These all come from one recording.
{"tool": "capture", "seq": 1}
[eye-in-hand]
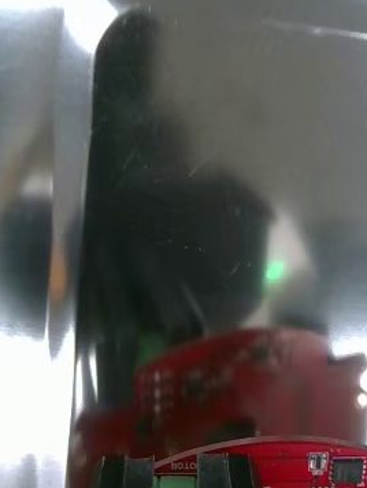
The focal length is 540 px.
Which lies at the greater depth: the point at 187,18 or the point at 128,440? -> the point at 128,440
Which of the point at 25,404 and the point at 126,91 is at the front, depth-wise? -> the point at 126,91
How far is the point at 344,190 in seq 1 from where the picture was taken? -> 10.6 cm
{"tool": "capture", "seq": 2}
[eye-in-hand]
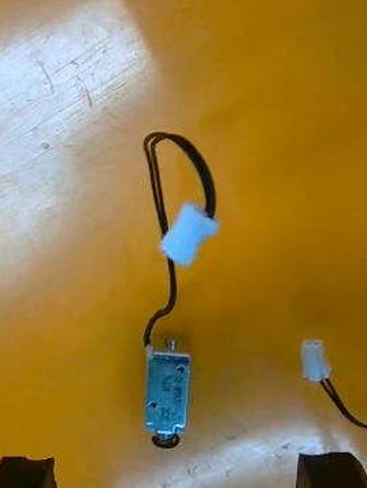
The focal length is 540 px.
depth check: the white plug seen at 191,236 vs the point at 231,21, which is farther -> the point at 231,21
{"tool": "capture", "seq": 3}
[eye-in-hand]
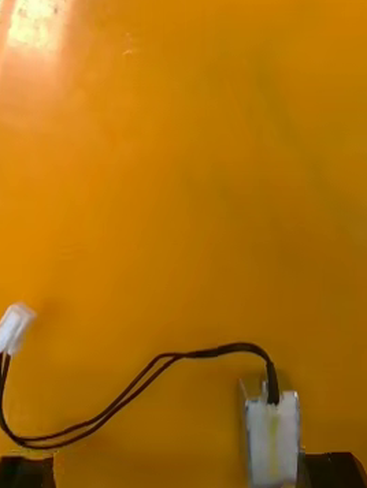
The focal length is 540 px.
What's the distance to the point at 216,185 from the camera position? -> 10.9 cm
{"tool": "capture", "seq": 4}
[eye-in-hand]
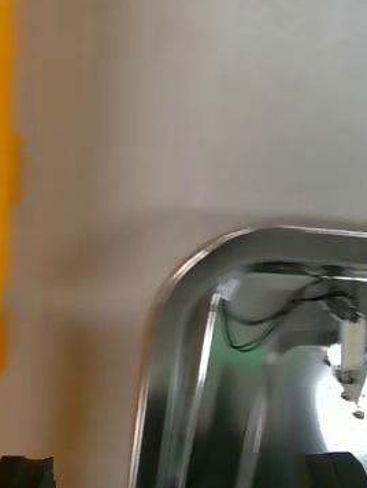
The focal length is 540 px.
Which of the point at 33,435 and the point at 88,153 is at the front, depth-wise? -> the point at 88,153
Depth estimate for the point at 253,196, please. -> 19.1 cm
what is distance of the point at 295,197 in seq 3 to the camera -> 11.1 cm
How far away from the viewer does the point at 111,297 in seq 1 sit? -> 10.8 cm
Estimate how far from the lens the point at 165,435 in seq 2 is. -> 13.6 cm
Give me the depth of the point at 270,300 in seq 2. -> 13.2 cm
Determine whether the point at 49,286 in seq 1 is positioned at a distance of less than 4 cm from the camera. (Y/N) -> N
